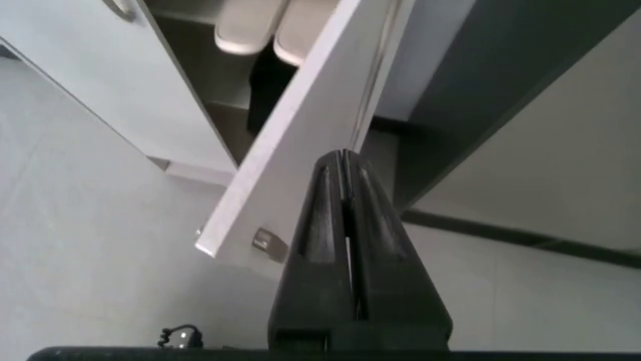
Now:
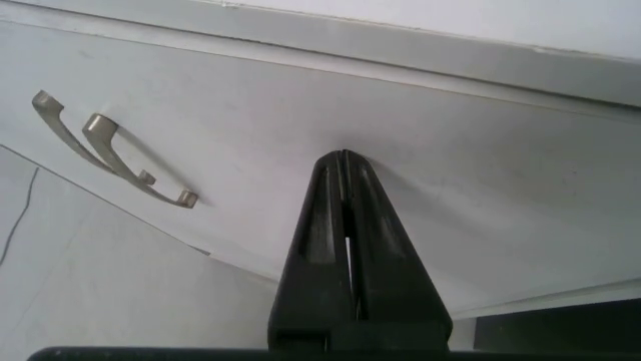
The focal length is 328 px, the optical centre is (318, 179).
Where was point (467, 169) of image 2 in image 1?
out of view
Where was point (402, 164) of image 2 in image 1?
out of view
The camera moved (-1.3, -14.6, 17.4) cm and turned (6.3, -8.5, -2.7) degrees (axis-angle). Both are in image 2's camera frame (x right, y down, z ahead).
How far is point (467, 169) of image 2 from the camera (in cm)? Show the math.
Match in image 1: out of view, so can't triangulate
Estimated depth ~ 14.8 cm
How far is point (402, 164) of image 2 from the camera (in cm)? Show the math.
Match in image 1: out of view, so can't triangulate
Estimated depth ~ 16.0 cm
